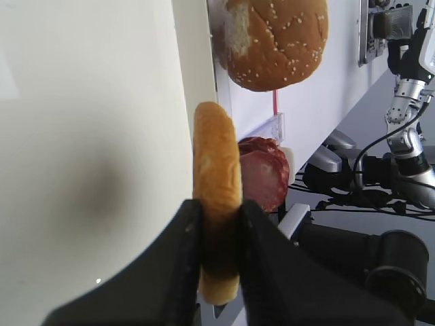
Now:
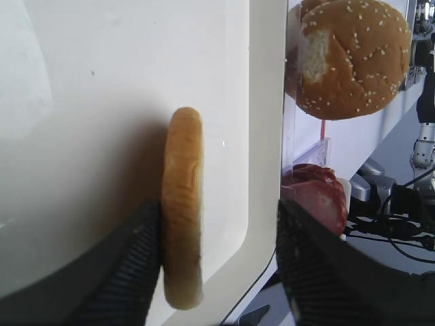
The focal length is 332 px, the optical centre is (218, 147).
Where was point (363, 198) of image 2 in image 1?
[334, 171]
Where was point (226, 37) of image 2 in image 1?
[146, 17]
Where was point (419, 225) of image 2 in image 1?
[390, 192]
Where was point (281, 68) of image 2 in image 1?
[207, 44]
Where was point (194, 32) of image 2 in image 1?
[106, 12]
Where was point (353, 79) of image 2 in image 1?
[275, 49]
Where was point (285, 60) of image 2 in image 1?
[211, 35]
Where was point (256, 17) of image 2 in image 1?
out of view
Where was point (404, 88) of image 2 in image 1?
[364, 61]
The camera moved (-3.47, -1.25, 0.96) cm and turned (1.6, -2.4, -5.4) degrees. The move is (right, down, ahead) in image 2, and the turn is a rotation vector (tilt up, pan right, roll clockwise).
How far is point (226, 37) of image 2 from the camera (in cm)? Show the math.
Match in image 1: (146, 17)
Lens distortion: small
Corrected for the turn = (146, 17) rotated by (-1.6, 2.4, 5.4) degrees = (173, 23)
Shift in x = 173 - 226 = -53 px
Pixels from centre = 173 - 218 = -45 px
Depth = (focal length * move right - pixels from centre * move ahead) / shift = (332 * (-3.47) - (-45) * 0.96) / (-53) = (-1152.04 - (-43.2)) / (-53) = -1108.84 / (-53) = 20.9 cm
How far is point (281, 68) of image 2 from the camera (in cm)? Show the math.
Match in image 1: (207, 44)
Lens distortion: small
Corrected for the turn = (207, 44) rotated by (-1.6, 2.4, 5.4) degrees = (230, 54)
Shift in x = 230 - 281 = -51 px
Pixels from centre = 230 - 218 = 12 px
Depth = (focal length * move right - pixels from centre * move ahead) / shift = (332 * (-3.47) - 12 * 0.96) / (-51) = (-1152.04 - 11.52) / (-51) = -1163.56 / (-51) = 22.8 cm
